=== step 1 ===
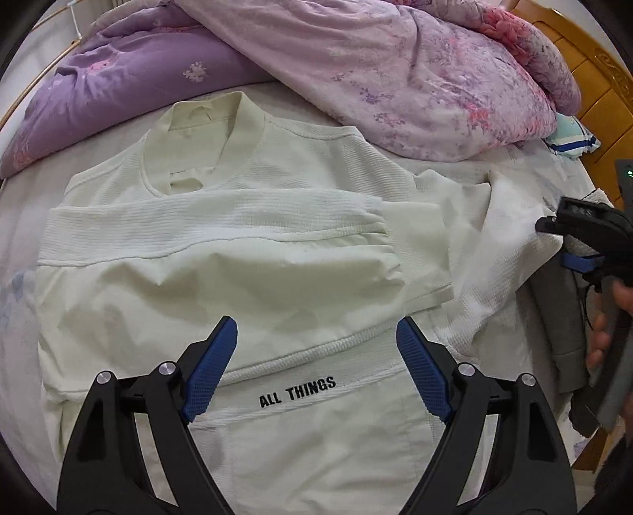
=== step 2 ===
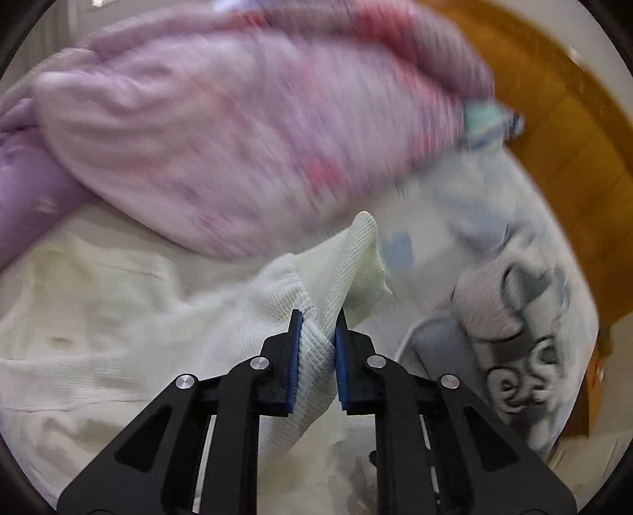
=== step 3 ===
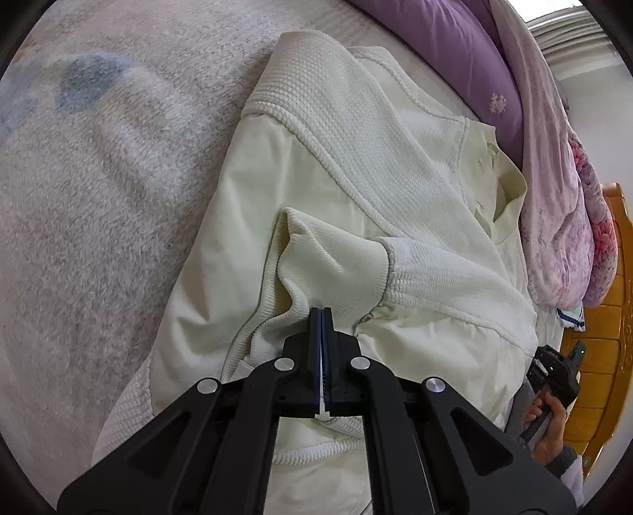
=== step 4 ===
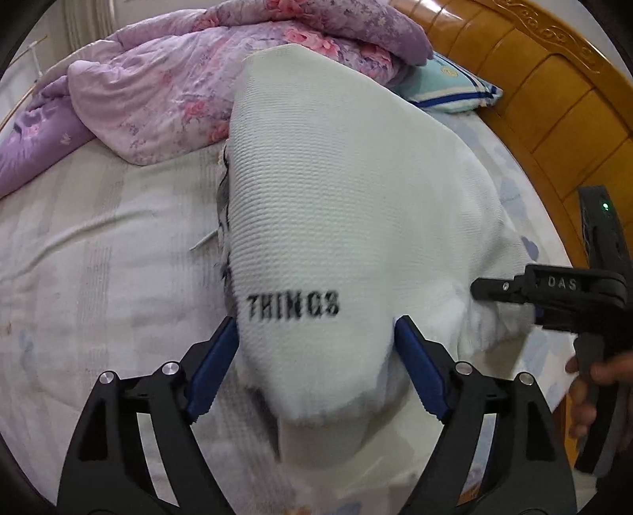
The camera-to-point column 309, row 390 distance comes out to 3.6 inches.
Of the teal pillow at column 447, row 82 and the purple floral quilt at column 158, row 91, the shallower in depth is the purple floral quilt.
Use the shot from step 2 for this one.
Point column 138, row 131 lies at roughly 8.7 inches from the camera.
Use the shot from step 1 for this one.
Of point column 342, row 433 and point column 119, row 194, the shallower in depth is point column 342, row 433.
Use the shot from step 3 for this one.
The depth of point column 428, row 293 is 5.5 inches.
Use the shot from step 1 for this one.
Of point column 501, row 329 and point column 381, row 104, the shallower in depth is point column 501, row 329.
